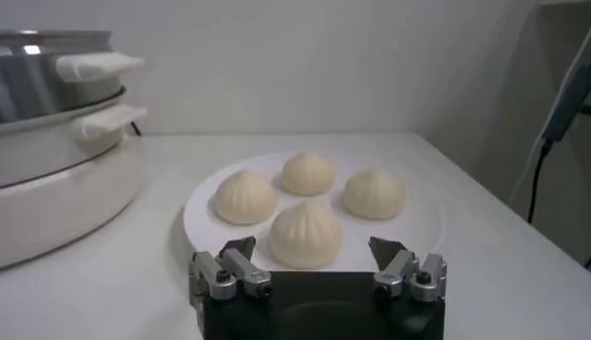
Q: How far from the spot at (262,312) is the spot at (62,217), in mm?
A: 296 millimetres
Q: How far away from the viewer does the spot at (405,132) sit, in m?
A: 0.708 metres
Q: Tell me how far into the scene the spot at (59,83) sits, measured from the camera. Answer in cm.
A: 29.1 centimetres
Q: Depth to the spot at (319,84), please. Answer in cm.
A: 66.0 centimetres
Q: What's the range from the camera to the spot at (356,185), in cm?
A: 38.6 centimetres
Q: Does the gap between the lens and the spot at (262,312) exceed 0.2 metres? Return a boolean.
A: False
